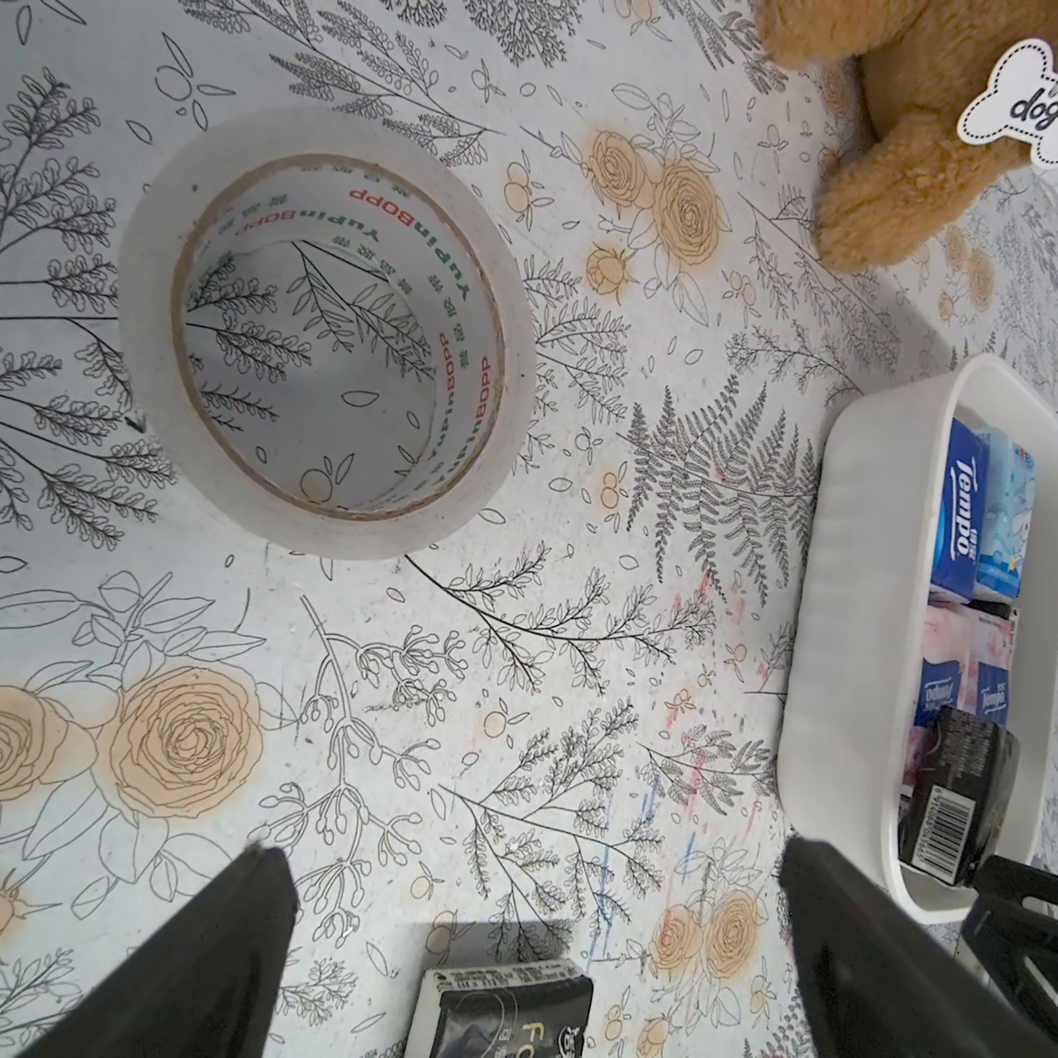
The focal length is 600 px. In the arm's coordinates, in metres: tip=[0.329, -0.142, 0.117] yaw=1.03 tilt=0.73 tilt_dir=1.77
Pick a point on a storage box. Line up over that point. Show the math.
Storage box: at (851, 549)
Going straight down, the gripper lands at: (334, 706)
Gap right in the picture ≈ 0.234 m
Gap up in the picture ≈ 0.042 m
Picture right, in the arm's axes = (cos(yaw), sin(yaw)) = (cos(1.03), sin(1.03)) = (0.515, 0.857)
Picture up, in the arm's axes = (-sin(yaw), cos(yaw)) = (-0.857, 0.515)
Move = gap right × picture right + gap up × picture up = 0.234 × (0.515, 0.857) + 0.042 × (-0.857, 0.515) = (0.085, 0.222) m
Goal = tip + move = (0.329, -0.142) + (0.085, 0.222) = (0.414, 0.080) m
Length of the move = √(0.085² + 0.222²) = 0.238 m
Lined up to begin with (within 0.02 m)? 0.238 ≥ 0.02, so no
